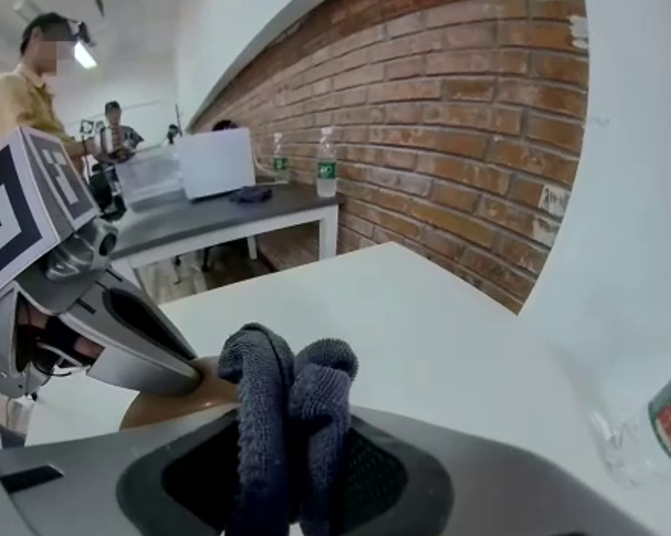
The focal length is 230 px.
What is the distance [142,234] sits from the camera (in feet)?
1.709

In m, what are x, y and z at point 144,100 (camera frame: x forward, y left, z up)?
(2.559, 2.950, 2.923)

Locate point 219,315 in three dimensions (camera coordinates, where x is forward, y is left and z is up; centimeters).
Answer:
(25.0, 13.9, -5.7)

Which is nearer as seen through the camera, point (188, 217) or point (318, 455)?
point (318, 455)

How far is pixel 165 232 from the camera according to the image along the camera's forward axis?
0.522 metres

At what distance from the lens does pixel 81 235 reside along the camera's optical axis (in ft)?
0.301

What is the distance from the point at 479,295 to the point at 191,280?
1821mm

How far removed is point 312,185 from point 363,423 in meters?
0.966

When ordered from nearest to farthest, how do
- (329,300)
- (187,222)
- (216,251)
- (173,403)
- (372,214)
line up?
1. (173,403)
2. (329,300)
3. (187,222)
4. (372,214)
5. (216,251)

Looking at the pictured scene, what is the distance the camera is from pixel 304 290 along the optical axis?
1.003 feet

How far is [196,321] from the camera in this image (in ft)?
0.778

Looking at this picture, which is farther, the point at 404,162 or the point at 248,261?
the point at 248,261

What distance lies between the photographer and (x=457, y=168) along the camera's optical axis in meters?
0.481

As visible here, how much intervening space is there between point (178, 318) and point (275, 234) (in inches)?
48.46

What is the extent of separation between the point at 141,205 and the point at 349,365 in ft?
3.908

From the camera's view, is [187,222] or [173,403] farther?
[187,222]

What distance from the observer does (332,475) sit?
65mm

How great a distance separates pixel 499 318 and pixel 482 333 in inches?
1.97

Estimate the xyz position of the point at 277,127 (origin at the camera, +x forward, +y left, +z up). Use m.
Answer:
(1.038, 0.261, 0.706)

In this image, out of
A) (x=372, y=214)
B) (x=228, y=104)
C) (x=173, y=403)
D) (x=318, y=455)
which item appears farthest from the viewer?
(x=228, y=104)

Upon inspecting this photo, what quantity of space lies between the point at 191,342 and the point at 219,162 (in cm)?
80.6

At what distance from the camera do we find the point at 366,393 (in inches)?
7.29

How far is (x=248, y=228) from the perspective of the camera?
0.644 metres
